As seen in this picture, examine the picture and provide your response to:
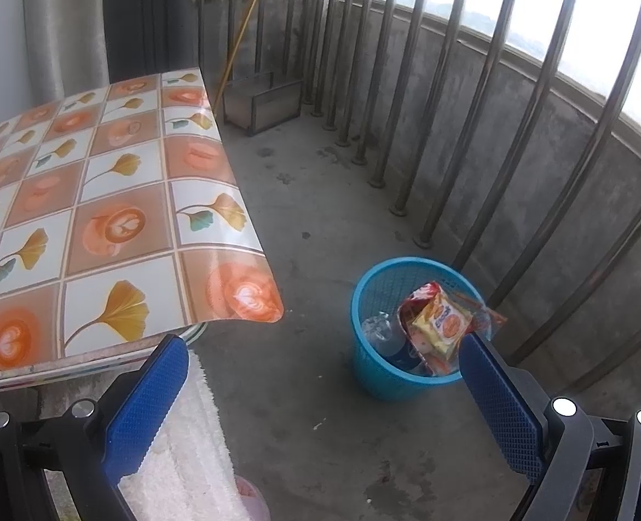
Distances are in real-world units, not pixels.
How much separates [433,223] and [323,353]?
1.538ft

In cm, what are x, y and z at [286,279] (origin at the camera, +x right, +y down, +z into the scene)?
(-8.2, 4.5, 82.8)

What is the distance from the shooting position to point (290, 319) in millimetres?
752

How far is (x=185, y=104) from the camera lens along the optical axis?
0.43 meters

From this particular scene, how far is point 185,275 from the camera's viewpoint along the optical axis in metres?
0.22

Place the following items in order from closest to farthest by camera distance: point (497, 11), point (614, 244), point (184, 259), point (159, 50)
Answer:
point (184, 259) → point (614, 244) → point (497, 11) → point (159, 50)

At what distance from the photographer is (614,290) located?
495mm

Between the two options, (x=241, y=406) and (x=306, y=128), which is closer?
(x=241, y=406)

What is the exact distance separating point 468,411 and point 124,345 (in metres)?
0.69

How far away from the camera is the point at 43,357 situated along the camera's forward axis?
0.16 meters

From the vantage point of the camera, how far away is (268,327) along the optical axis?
2.400 ft

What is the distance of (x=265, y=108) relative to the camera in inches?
49.83

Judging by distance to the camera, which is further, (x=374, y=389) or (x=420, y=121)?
(x=420, y=121)

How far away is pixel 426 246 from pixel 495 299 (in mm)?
288

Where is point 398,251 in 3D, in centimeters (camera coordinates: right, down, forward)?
(21.8, -2.5, 93.6)

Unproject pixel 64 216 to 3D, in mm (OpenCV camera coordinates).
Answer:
(-239, -38, 251)

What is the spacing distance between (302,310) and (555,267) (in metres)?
0.60

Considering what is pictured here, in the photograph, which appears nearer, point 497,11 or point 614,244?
point 614,244

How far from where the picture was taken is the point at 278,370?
66.9cm

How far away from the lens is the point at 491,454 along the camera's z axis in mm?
565

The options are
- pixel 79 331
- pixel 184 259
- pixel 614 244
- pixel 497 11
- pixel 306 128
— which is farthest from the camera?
pixel 306 128

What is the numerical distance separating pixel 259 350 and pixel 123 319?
52.2cm

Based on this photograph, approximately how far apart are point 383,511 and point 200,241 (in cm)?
57.1
